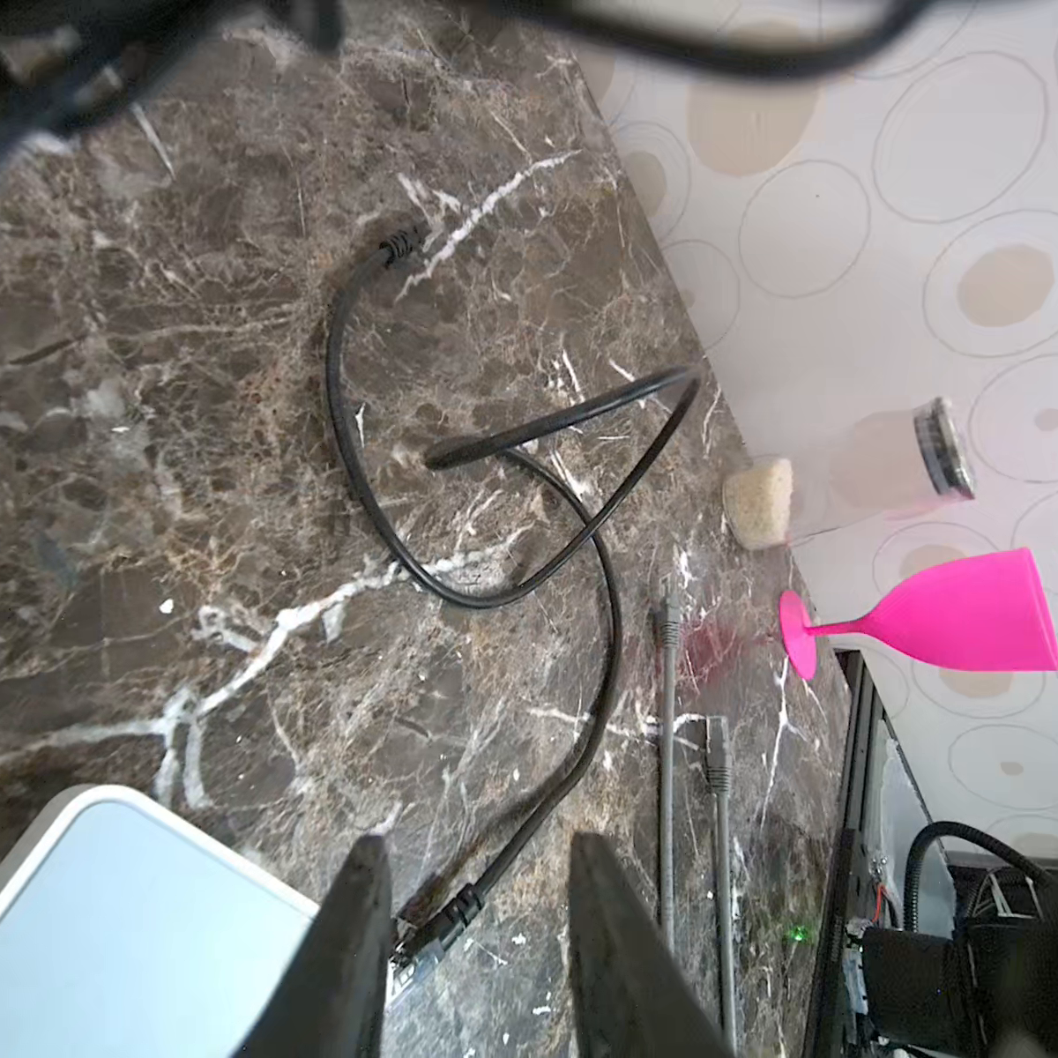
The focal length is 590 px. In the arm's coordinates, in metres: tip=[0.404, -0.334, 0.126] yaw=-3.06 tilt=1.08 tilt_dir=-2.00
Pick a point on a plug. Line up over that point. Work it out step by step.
Plug: at (430, 934)
Where the gripper would land: (238, 847)
Offset right in the picture ≈ 0.074 m
Offset up in the picture ≈ -0.027 m
Picture right, in the arm's axes = (cos(yaw), sin(yaw)) = (cos(-3.06), sin(-3.06)) = (-0.997, -0.082)
Picture up, in the arm's axes = (-sin(yaw), cos(yaw)) = (0.082, -0.997)
Move = offset right · picture right + offset up · picture up = 0.074 · (-0.997, -0.082) + (-0.027) · (0.082, -0.997) = (-0.076, 0.021) m
Goal = tip + move = (0.404, -0.334) + (-0.076, 0.021) = (0.328, -0.313) m
Distance to move = √((-0.076)² + 0.021²) = 0.079 m
Lined up before moving (within 0.02 m)? 0.079 ≥ 0.02, so no
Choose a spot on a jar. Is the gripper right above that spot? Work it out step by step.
Jar: at (925, 454)
Where the gripper would land: (238, 847)
Offset right in the picture ≈ 0.382 m
Offset up in the picture ≈ 0.208 m
Picture right, in the arm's axes = (cos(yaw), sin(yaw)) = (cos(-3.06), sin(-3.06)) = (-0.997, -0.082)
Picture up, in the arm's axes = (-sin(yaw), cos(yaw)) = (0.082, -0.997)
Move = offset right · picture right + offset up · picture up = 0.382 · (-0.997, -0.082) + 0.208 · (0.082, -0.997) = (-0.364, -0.239) m
Goal = tip + move = (0.404, -0.334) + (-0.364, -0.239) = (0.040, -0.573) m
Distance to move = √((-0.364)² + (-0.239)²) = 0.435 m
Lined up (within 0.02 m)? 0.435 ≥ 0.02, so no
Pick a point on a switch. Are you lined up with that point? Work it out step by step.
Switch: at (118, 925)
Where the gripper would land: (238, 847)
Offset right in the picture ≈ -0.025 m
Offset up in the picture ≈ -0.013 m
Picture right, in the arm's axes = (cos(yaw), sin(yaw)) = (cos(-3.06), sin(-3.06)) = (-0.997, -0.082)
Picture up, in the arm's axes = (-sin(yaw), cos(yaw)) = (0.082, -0.997)
Move = offset right · picture right + offset up · picture up = -0.025 · (-0.997, -0.082) + (-0.013) · (0.082, -0.997) = (0.024, 0.015) m
Goal = tip + move = (0.404, -0.334) + (0.024, 0.015) = (0.428, -0.319) m
Distance to move = √(0.024² + 0.015²) = 0.028 m
Lined up (within 0.02 m)? 0.028 ≥ 0.02, so no
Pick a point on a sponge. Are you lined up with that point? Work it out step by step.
Sponge: at (759, 499)
Where the gripper would land: (238, 847)
Offset right in the picture ≈ 0.378 m
Offset up in the picture ≈ 0.214 m
Picture right, in the arm's axes = (cos(yaw), sin(yaw)) = (cos(-3.06), sin(-3.06)) = (-0.997, -0.082)
Picture up, in the arm's axes = (-sin(yaw), cos(yaw)) = (0.082, -0.997)
Move = offset right · picture right + offset up · picture up = 0.378 · (-0.997, -0.082) + 0.214 · (0.082, -0.997) = (-0.359, -0.244) m
Goal = tip + move = (0.404, -0.334) + (-0.359, -0.244) = (0.045, -0.578) m
Distance to move = √((-0.359)² + (-0.244)²) = 0.434 m
Lined up (within 0.02 m)? 0.434 ≥ 0.02, so no
